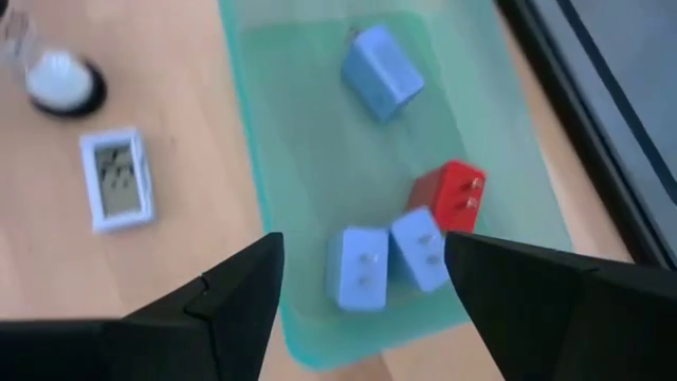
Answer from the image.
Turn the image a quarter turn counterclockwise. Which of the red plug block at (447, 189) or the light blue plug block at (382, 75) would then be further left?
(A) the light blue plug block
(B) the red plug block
(A)
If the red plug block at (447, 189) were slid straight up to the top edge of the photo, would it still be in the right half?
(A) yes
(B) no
(A)
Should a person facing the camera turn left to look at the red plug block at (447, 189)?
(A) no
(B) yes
(B)
